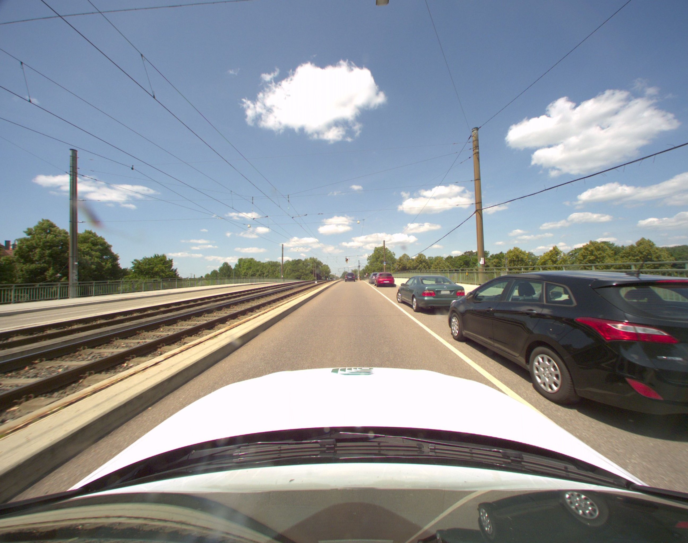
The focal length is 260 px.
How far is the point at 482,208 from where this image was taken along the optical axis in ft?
59.1

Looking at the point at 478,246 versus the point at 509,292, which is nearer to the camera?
the point at 509,292

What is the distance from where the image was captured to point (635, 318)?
2327 mm

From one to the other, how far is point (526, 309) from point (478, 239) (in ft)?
55.6

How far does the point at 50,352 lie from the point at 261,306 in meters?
6.11

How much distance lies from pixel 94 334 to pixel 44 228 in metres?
51.5

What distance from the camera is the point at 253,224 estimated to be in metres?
32.7

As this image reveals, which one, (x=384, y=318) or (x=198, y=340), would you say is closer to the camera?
(x=198, y=340)

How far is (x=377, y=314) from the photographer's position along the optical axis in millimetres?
9139

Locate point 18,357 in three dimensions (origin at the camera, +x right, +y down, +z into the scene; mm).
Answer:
(-5728, 1506, 4469)

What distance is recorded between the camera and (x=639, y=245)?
2545 inches

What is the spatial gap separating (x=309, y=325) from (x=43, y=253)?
169 feet

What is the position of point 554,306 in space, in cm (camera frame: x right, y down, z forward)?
(245, 43, 308)

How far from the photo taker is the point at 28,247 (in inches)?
1451

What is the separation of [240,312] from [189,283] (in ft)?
96.8

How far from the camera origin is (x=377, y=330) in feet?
22.0

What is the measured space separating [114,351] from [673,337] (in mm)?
7657

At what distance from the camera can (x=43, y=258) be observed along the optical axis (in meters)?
36.7

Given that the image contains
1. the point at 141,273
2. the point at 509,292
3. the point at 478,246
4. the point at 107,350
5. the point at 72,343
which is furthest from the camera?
the point at 141,273

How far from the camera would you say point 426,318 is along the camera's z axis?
8296mm

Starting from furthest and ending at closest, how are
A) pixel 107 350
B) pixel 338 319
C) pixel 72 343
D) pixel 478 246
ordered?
pixel 478 246 > pixel 338 319 > pixel 72 343 > pixel 107 350

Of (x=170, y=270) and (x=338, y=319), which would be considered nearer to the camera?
(x=338, y=319)

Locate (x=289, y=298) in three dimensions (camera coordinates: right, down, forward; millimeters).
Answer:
(-3109, 1494, 13437)
